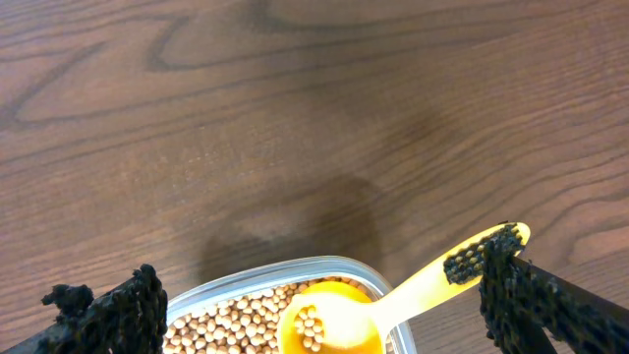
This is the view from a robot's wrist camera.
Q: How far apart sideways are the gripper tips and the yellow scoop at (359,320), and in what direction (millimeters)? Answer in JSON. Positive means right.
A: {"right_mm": 27}
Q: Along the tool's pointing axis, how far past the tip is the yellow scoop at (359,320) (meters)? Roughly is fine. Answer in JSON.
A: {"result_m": 0.06}
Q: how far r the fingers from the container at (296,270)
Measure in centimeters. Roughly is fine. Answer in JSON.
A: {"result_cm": 9}
